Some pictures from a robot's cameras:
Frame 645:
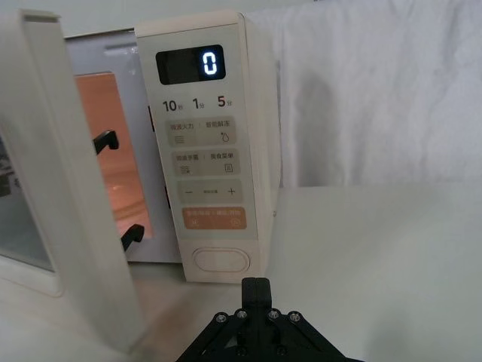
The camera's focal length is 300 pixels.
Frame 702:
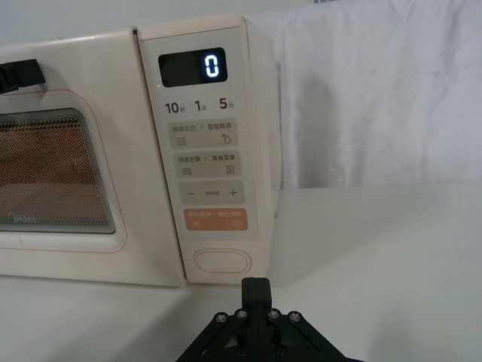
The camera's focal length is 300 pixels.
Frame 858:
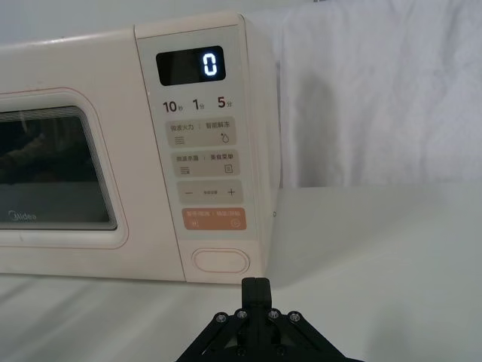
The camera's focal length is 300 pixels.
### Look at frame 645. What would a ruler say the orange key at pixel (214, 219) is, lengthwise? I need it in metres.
0.058

